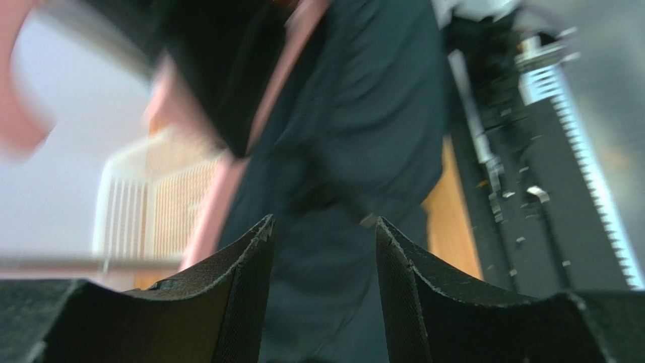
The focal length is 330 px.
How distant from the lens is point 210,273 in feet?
0.28

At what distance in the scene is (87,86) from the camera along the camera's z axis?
73.3 centimetres

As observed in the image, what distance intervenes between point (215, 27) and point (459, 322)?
0.14 meters

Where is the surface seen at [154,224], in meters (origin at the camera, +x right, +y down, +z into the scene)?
(-0.393, 0.091, 0.740)

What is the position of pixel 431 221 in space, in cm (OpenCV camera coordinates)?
(15.7, 5.5, 49.3)

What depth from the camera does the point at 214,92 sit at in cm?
14.7

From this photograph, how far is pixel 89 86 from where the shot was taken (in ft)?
2.41

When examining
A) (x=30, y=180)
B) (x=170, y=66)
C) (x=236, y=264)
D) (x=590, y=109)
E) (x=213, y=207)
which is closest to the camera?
(x=236, y=264)

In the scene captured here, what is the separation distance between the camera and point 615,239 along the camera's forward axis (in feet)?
1.28

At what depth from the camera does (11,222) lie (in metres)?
0.56

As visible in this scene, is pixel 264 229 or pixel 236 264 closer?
pixel 236 264

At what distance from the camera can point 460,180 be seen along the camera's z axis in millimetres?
494

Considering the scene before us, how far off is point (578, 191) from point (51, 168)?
2.910 ft

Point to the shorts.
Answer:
[340,151]

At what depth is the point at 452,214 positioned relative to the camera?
1.582ft

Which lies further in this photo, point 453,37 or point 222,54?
point 453,37

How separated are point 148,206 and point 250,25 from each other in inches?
28.73

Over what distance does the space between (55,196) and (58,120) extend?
0.16 meters
